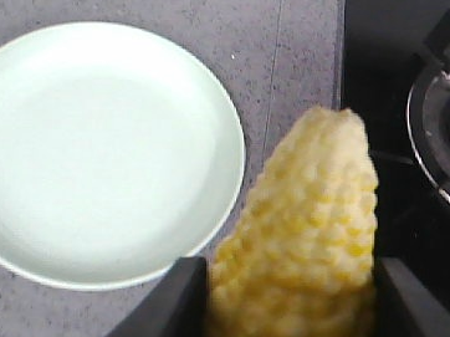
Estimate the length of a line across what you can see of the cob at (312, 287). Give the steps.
True size ≈ 2.8 cm
Edge pixels: (210, 286), (371, 288)
Apparent size = √((371 − 210)² + (288 − 286)²) = 161 px
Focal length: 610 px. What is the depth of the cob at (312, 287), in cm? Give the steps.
Distance from the camera = focal length × true size ÷ apparent size = 610 × 2.8 ÷ 161 = 10.6 cm
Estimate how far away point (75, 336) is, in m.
0.388
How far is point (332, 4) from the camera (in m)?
0.569
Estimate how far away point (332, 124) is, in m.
0.105
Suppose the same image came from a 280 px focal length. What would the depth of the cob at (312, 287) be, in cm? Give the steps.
Distance from the camera = focal length × true size ÷ apparent size = 280 × 2.8 ÷ 161 = 4.9 cm
